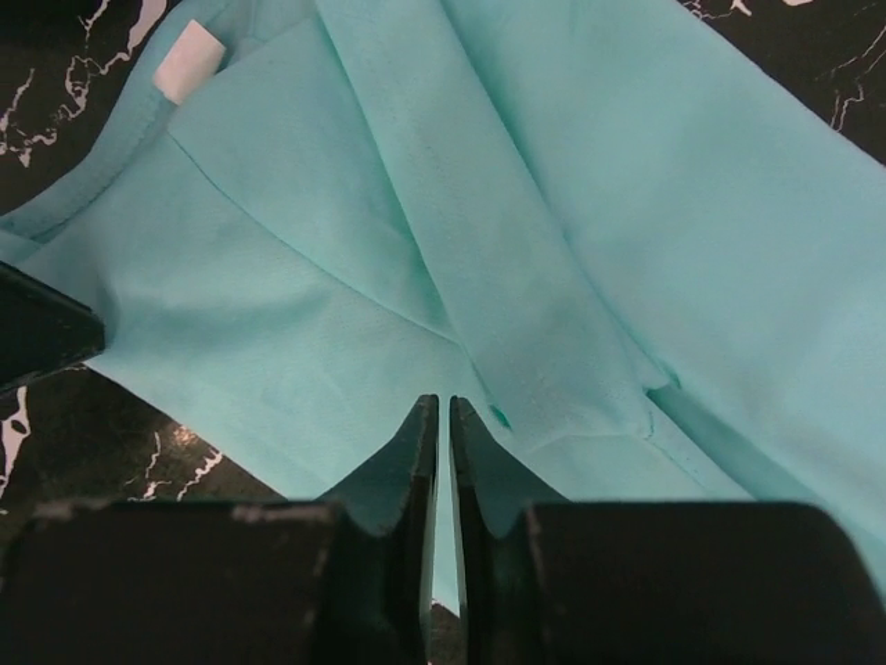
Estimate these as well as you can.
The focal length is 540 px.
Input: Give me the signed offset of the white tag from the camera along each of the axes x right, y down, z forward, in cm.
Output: -8.6, -9.2, 17.9
